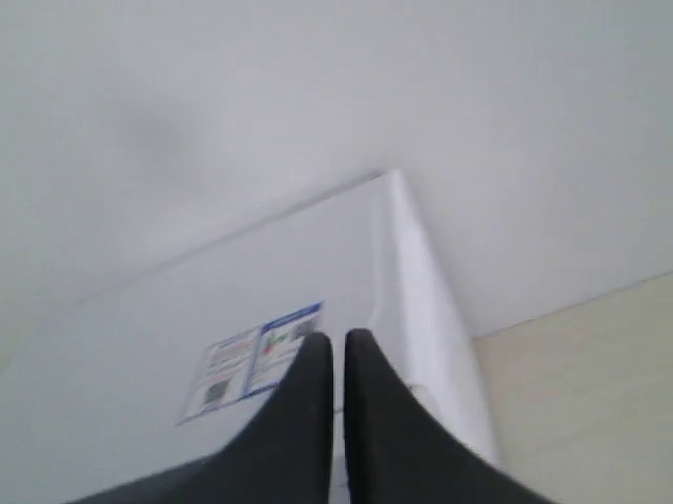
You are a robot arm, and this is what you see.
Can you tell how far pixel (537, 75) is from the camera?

The picture puts pixel (537, 75) at a depth of 48 cm.

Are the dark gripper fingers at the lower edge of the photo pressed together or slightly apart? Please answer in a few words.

Slightly apart.

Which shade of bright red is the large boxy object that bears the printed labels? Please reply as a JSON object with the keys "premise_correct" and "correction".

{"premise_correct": false, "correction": "The large boxy object is not bright red; it is white or pale grey."}

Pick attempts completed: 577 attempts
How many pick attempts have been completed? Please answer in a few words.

577 attempts

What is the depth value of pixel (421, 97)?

The distance from the camera to pixel (421, 97) comes out to 49 cm.

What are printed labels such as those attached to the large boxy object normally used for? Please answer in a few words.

Displaying product information.

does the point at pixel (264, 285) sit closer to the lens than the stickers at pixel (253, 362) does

no

